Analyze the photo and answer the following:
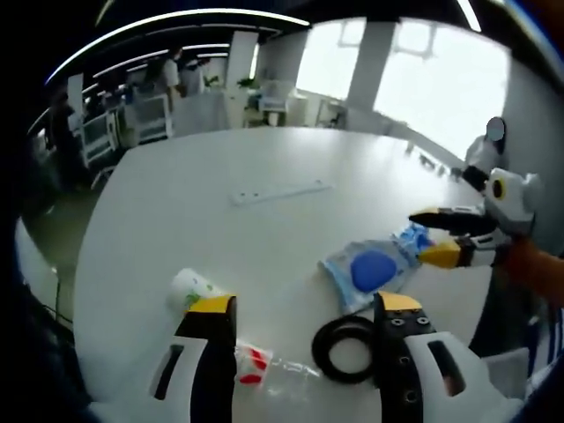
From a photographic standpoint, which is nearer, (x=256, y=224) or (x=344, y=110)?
(x=256, y=224)

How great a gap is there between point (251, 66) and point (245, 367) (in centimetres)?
576.5

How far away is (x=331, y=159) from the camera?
71.4 cm

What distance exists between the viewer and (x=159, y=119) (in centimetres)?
146.5

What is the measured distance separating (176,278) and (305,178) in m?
0.450

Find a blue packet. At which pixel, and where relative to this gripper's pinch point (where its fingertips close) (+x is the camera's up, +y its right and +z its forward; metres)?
(412,238), offset (0.000, 0.275, 0.269)

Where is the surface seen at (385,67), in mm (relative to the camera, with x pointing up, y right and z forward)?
(2152, 1223, 1829)

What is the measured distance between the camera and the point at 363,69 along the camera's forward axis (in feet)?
6.947

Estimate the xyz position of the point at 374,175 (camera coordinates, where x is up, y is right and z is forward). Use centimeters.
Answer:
(16.4, 29.5, 68.6)

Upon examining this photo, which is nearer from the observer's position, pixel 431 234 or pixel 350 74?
pixel 431 234

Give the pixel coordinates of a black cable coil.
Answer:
(348, 348)

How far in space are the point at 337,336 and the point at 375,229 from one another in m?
0.284

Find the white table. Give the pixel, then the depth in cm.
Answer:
(176,203), 38.2 cm

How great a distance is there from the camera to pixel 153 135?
4.854ft

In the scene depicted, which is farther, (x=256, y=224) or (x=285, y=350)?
(x=256, y=224)

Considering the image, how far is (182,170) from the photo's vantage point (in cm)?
48.9

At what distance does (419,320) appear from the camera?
0.069 m

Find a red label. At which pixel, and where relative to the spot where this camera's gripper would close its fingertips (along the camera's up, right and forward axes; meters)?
(264,366), offset (-0.108, -0.035, 0.026)

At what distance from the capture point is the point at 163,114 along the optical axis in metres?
1.465

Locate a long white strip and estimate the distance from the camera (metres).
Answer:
(278, 191), 0.482 metres

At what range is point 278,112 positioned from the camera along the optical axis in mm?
2768

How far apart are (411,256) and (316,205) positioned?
25.7 cm
